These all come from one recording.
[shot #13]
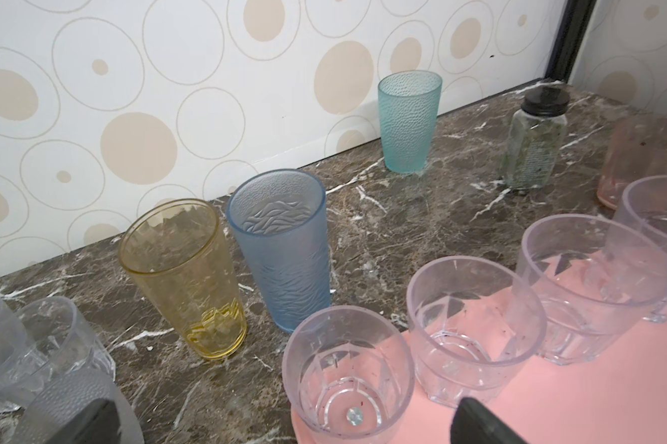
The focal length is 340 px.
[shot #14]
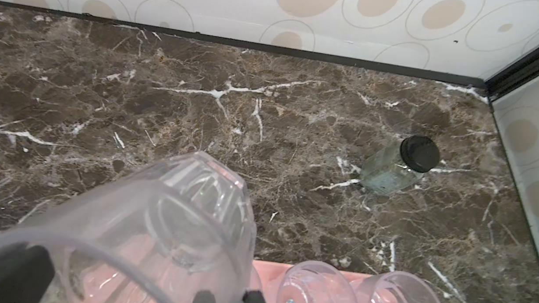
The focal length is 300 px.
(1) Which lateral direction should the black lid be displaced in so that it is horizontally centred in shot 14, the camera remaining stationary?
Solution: left
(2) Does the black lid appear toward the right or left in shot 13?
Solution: right
